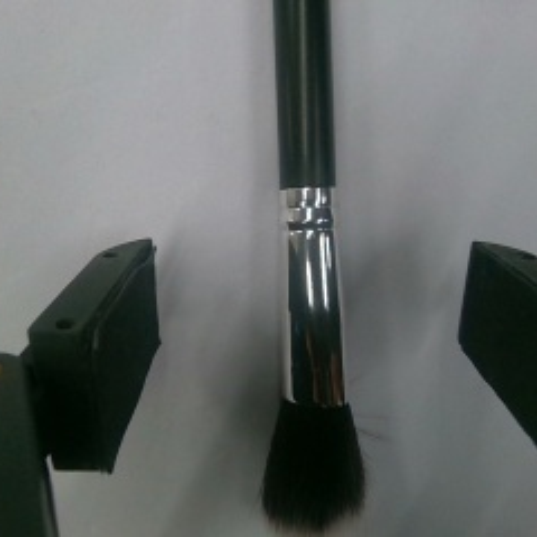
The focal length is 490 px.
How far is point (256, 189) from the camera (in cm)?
11.2
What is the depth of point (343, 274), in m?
0.114
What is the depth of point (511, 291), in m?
0.081
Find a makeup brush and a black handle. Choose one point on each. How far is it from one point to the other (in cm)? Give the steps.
Makeup brush: at (312, 486), depth ≈ 10.5 cm
Black handle: at (305, 124), depth ≈ 10.1 cm
Offset across the image ≈ 7.8 cm
Depth offset = 10.5 - 10.1 = 0.4 cm
Distance = √(offset across the image² + depth offset²) = √(7.8² + 0.4²) = 7.8 cm
